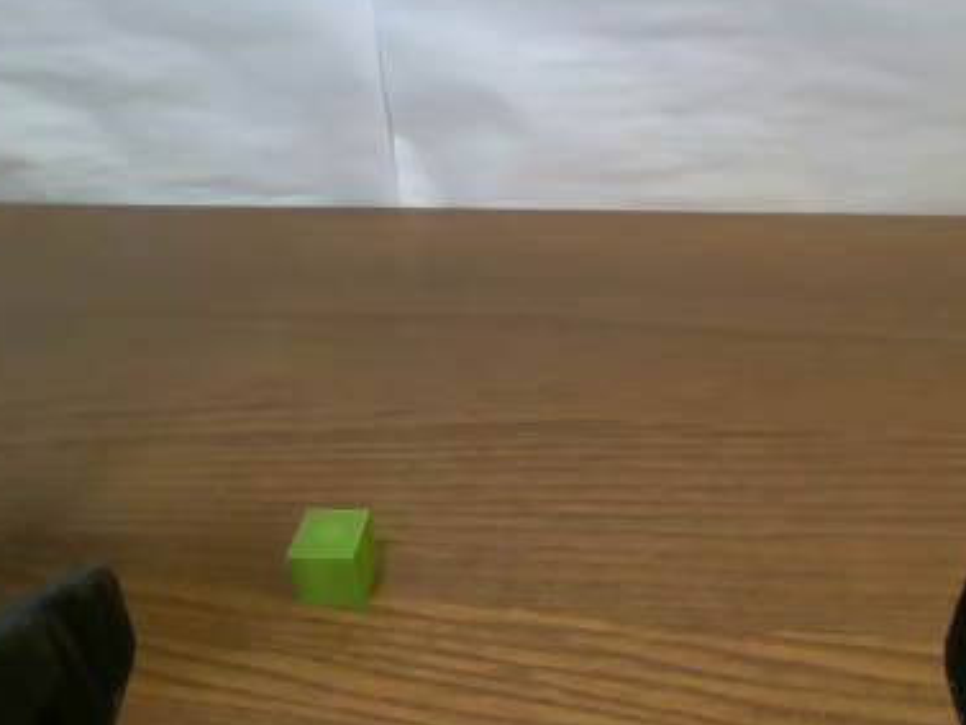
Q: Do you know how wide the green cube at 329,554 is, in millimeters? Leave out the unit.
A: 33
